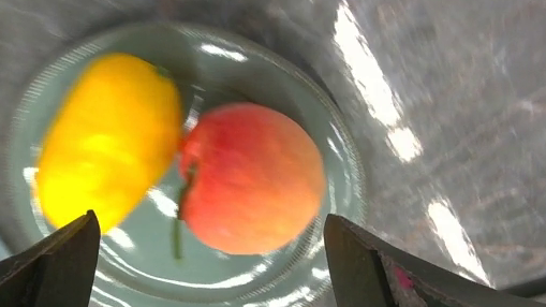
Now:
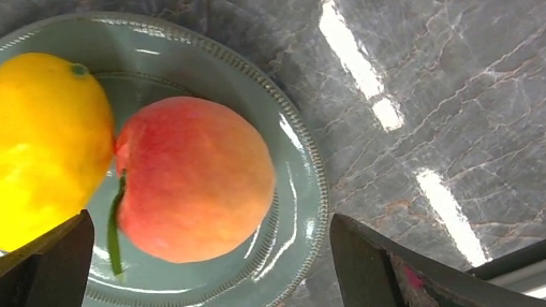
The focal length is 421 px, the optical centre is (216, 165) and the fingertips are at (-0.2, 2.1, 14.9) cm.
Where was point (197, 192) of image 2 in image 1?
[262, 189]
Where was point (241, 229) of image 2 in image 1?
[295, 226]
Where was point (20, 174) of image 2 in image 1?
[97, 161]
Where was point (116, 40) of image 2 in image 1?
[190, 48]
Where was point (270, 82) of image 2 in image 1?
[327, 97]
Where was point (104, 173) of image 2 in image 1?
[168, 167]
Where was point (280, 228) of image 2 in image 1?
[318, 234]
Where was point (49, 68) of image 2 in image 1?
[136, 68]
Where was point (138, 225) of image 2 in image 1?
[205, 215]
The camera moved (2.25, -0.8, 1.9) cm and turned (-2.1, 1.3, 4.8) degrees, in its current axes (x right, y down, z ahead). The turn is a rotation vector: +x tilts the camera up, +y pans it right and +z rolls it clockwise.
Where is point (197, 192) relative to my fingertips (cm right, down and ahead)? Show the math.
Same point in image 1: (262, 189)
Lens distortion: small
Corrected for the turn = (262, 189) rotated by (2.1, -1.3, -4.8) degrees = (254, 170)
Shift in x = 254 - 197 = 57 px
Pixels from centre = 254 - 216 = 38 px
Depth = (focal length × move right - pixels from centre × move ahead) / shift = (421 × 2.25 - 38 × 1.9) / 57 = (947.25 - 72.2) / 57 = 875.05 / 57 = 15.4 cm
Right of the camera = (x - centre x) × depth / focal length = (197 - 216) × 15.4 / 421 = -0.7 cm
Down from the camera = (y - centre y) × depth / focal length = (192 - 165) × 15.4 / 421 = 1.0 cm
Offset = (right, down, depth) - fingertips = (-0.7, 1.0, 15.4) - (-0.2, 2.1, 14.9) = (-0.5, -1.1, 0.5) cm
Would the fingertips close on that exact spot? maybe
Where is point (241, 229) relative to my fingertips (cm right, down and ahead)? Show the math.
Same point in image 1: (295, 226)
Lens distortion: small
Corrected for the turn = (295, 226) rotated by (2.1, -1.3, -4.8) degrees = (289, 204)
Shift in x = 289 - 241 = 48 px
Pixels from centre = 289 - 216 = 73 px
Depth = (focal length × move right - pixels from centre × move ahead) / shift = (421 × 2.25 - 73 × 1.9) / 48 = (947.25 - 138.7) / 48 = 808.55 / 48 = 16.8 cm
Right of the camera = (x - centre x) × depth / focal length = (241 - 216) × 16.8 / 421 = 1.0 cm
Down from the camera = (y - centre y) × depth / focal length = (229 - 165) × 16.8 / 421 = 2.6 cm
Offset = (right, down, depth) - fingertips = (1.0, 2.6, 16.8) - (-0.2, 2.1, 14.9) = (1.2, 0.5, 1.9) cm
Would the fingertips close on that exact spot? maybe
